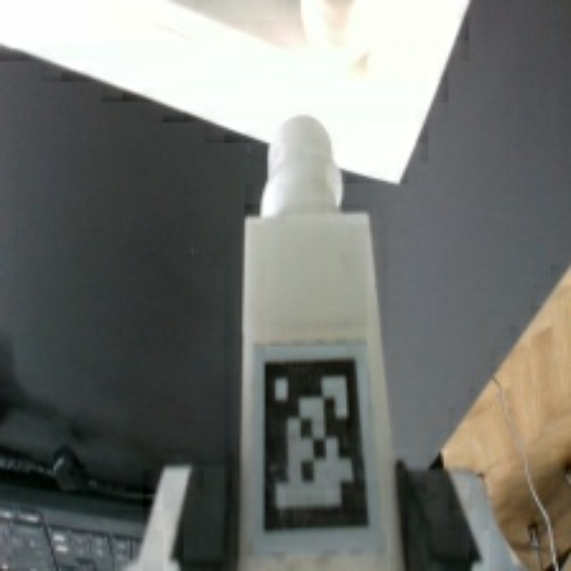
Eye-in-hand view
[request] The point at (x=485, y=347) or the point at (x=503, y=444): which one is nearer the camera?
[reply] I'd say the point at (x=485, y=347).
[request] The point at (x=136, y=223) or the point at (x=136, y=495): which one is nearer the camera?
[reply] I'd say the point at (x=136, y=223).
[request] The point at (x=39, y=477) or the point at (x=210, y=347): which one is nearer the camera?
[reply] I'd say the point at (x=210, y=347).
